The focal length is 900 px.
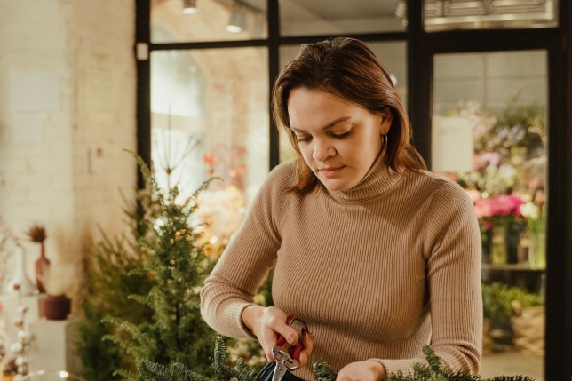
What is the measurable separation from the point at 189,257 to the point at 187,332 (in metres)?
0.35

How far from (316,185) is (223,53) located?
3649 mm

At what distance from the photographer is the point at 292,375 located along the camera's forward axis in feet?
6.77

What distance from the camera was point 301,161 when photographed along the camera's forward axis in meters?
2.20

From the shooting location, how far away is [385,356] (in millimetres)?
2029

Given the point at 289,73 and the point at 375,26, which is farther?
the point at 375,26

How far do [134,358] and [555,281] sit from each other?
8.05 feet

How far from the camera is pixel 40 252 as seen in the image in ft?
16.2

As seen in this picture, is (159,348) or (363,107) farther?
(159,348)

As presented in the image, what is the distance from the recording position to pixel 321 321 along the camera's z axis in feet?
6.83

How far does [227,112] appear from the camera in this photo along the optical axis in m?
5.74

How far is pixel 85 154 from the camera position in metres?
5.13

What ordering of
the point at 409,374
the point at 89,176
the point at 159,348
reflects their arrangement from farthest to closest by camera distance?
the point at 89,176 > the point at 159,348 > the point at 409,374

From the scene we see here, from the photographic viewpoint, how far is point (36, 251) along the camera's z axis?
16.3 ft

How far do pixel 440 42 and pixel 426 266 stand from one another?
3.53 metres

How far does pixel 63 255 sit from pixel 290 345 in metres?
3.38

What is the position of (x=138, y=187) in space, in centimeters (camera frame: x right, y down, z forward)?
(-96, -2, 580)

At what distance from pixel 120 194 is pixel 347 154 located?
148 inches

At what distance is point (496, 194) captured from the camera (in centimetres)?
542

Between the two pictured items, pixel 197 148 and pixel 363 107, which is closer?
pixel 363 107

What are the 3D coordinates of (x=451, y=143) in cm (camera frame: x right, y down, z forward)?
(98, -28, 546)

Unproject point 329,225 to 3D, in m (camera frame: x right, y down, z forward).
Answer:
(0.10, 0.08, 2.16)

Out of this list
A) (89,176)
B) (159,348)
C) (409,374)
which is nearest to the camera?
(409,374)
